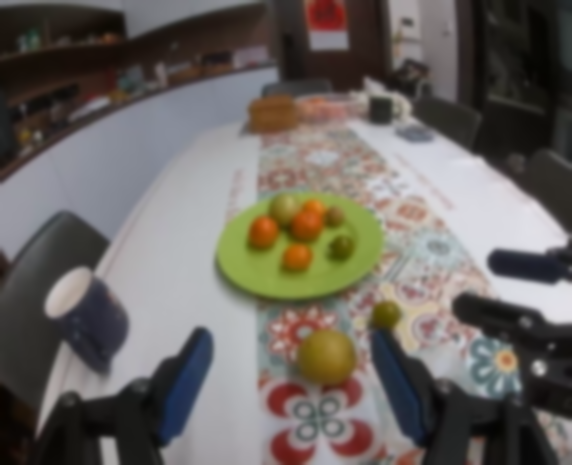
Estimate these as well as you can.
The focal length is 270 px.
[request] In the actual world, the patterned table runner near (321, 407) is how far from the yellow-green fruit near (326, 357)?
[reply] The distance separating the patterned table runner near (321, 407) and the yellow-green fruit near (326, 357) is roughly 0.052m.
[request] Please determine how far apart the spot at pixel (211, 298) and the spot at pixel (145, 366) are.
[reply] The straight-line distance between the spot at pixel (211, 298) and the spot at pixel (145, 366) is 0.116m.
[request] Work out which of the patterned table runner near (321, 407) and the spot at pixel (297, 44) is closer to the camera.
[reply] Between the spot at pixel (297, 44) and the patterned table runner near (321, 407), the nearer to the camera turns out to be the patterned table runner near (321, 407).
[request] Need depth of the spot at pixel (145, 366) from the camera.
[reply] The spot at pixel (145, 366) lies at roughly 0.241m from the camera.
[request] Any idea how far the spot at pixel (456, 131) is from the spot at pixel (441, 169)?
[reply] The spot at pixel (456, 131) and the spot at pixel (441, 169) sit about 0.310m from each other.
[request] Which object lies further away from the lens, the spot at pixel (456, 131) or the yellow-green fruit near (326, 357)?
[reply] Comparing the spot at pixel (456, 131) with the yellow-green fruit near (326, 357), the object at greater depth is the spot at pixel (456, 131).
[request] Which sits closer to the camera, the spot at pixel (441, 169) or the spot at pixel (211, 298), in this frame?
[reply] From the camera's viewpoint, the closer of the spot at pixel (441, 169) and the spot at pixel (211, 298) is the spot at pixel (211, 298).
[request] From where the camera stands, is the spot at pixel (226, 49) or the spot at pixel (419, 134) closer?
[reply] Between the spot at pixel (226, 49) and the spot at pixel (419, 134), the one that comes first in depth is the spot at pixel (419, 134).
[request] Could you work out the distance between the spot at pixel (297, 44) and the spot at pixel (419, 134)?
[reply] The spot at pixel (297, 44) and the spot at pixel (419, 134) are 1.841m apart.
